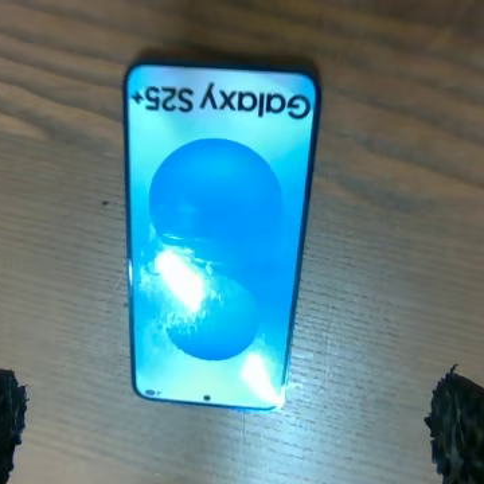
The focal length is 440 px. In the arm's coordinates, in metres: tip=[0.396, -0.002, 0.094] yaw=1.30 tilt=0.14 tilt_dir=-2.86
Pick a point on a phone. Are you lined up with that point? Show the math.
Phone: pixel (222, 120)
Spot straight below the gripper: (245, 247)
Gap right in the image ≈ -0.009 m
Gap up in the image ≈ 0.052 m
Image right, in the arm's axes = (cos(yaw), sin(yaw)) = (cos(1.30), sin(1.30)) = (0.267, 0.964)
Image up, in the arm's axes = (-sin(yaw), cos(yaw)) = (-0.964, 0.267)
Move = gap right × image right + gap up × image up = -0.009 × (0.267, 0.964) + 0.052 × (-0.964, 0.267) = (-0.053, 0.005) m
New position = tip + move = (0.396, -0.002) + (-0.053, 0.005) = (0.343, 0.003) m
Length of the move = √((-0.053)² + 0.005²) = 0.053 m
Lined up (within 0.02 m)? 0.053 ≥ 0.02, so no
